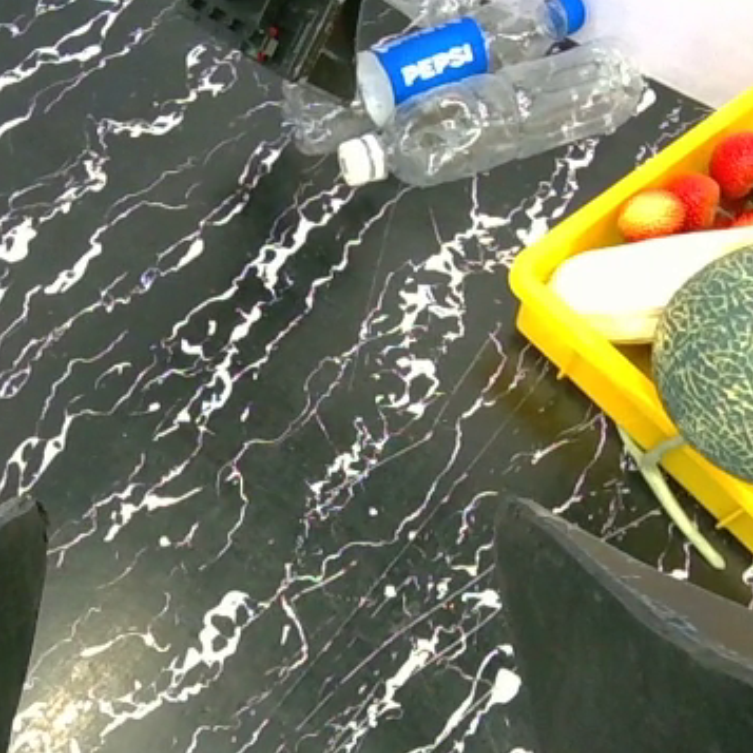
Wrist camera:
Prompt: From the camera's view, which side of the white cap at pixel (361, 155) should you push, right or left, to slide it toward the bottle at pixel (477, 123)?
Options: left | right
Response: left

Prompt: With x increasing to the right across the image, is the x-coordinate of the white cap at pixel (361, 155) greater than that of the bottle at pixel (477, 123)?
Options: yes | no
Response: no

